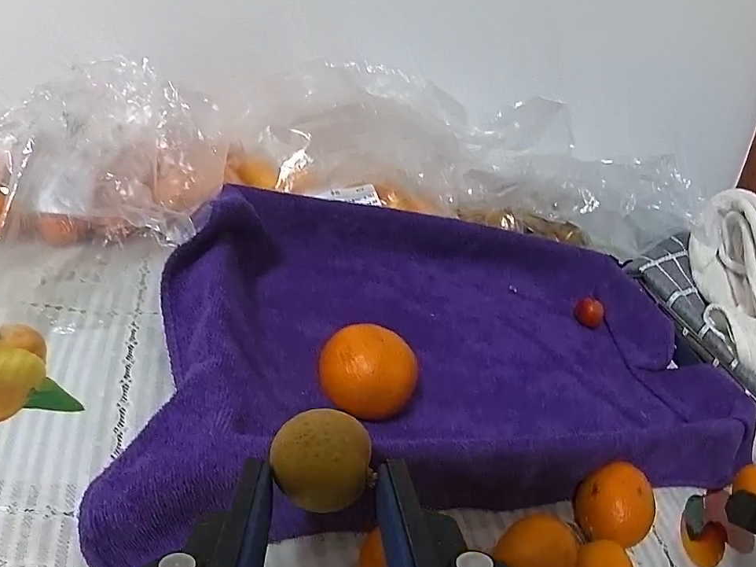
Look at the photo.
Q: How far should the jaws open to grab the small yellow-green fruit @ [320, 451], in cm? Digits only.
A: 2.5
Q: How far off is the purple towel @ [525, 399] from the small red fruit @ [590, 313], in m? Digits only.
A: 0.127
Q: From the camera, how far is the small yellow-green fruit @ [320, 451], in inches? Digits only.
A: 4.6
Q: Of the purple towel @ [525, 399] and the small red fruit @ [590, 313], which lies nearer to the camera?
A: purple towel
